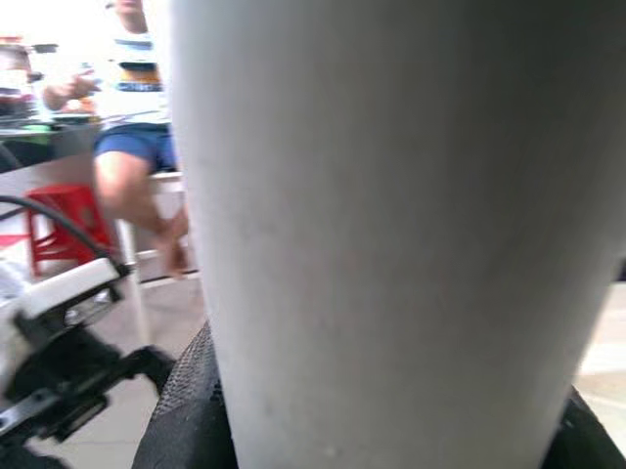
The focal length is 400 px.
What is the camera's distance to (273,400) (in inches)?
2.30

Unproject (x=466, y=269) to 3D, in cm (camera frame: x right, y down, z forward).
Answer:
(1.7, 0.4, 4.6)

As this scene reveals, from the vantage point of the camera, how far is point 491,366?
0.169ft

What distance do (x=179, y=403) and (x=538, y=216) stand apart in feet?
0.19

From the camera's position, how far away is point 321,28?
39 mm

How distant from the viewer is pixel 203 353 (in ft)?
0.23

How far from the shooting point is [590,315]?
2.18 inches

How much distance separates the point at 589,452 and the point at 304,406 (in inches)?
1.75

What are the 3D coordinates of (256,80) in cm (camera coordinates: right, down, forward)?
(-0.6, -1.7, 4.3)

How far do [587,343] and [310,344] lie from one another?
0.141 ft

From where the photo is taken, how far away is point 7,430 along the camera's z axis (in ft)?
0.63

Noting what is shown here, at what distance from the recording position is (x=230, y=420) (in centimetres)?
6.3

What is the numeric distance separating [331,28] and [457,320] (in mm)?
36

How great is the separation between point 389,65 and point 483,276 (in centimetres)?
2.6

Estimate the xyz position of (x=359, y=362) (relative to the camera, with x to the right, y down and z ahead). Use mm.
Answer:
(6, 17, 52)

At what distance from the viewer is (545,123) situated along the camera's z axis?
41 millimetres

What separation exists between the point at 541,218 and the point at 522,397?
1.07 inches

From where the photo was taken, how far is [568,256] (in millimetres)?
48
